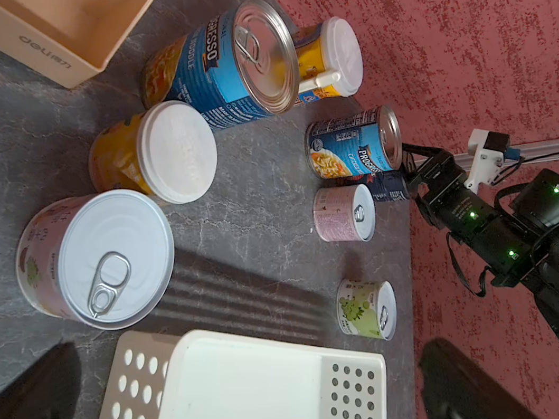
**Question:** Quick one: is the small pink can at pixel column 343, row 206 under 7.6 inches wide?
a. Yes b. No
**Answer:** a. Yes

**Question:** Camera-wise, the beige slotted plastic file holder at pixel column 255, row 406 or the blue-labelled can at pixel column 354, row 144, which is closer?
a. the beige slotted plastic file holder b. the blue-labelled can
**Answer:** a. the beige slotted plastic file holder

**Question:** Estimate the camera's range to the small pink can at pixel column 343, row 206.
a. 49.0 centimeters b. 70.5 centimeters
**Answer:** a. 49.0 centimeters

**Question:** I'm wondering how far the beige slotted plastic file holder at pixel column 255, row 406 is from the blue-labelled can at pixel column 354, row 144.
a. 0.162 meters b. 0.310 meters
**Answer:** b. 0.310 meters

